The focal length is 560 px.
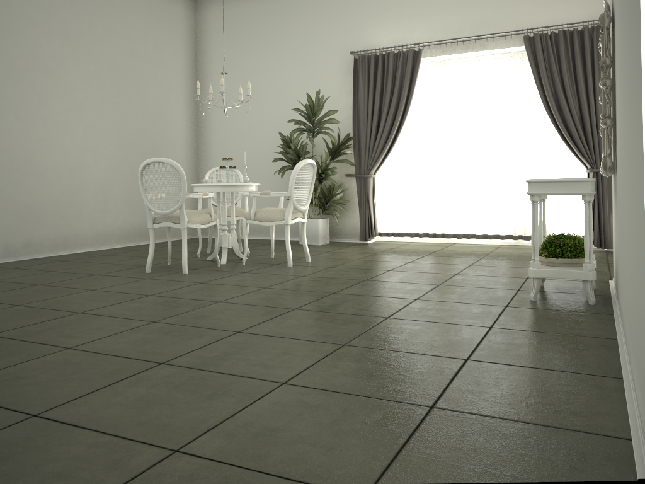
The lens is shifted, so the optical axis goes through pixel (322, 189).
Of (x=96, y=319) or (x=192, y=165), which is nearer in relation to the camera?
(x=96, y=319)

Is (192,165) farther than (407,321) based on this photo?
Yes

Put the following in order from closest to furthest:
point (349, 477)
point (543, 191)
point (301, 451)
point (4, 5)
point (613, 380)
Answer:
point (349, 477)
point (301, 451)
point (613, 380)
point (543, 191)
point (4, 5)

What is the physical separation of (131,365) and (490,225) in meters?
5.44

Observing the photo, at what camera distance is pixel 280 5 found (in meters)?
8.44

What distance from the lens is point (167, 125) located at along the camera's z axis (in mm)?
8536

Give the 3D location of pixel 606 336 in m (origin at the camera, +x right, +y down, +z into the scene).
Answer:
(1.42, 0.73, 2.77)

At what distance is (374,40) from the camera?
7770mm

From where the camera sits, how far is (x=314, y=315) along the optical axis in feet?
10.9

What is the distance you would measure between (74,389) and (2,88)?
514 centimetres

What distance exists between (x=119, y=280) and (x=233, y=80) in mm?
4800

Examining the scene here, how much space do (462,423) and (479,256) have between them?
4462mm

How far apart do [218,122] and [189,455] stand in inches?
303

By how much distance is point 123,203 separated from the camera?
7.71 m

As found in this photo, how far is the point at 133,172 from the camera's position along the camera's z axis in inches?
311

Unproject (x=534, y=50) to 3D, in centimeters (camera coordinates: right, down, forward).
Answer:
(255, -167, 670)

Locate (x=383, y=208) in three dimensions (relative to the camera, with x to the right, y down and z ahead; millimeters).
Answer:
(835, 268, 7638)

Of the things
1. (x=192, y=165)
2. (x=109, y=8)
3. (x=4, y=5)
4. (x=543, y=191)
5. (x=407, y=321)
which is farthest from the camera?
(x=192, y=165)

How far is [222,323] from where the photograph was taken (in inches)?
124

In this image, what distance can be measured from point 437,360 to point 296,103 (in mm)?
6310

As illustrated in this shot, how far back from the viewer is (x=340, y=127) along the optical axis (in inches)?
315

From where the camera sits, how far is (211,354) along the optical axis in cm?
256

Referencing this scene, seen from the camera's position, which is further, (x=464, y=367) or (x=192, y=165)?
(x=192, y=165)
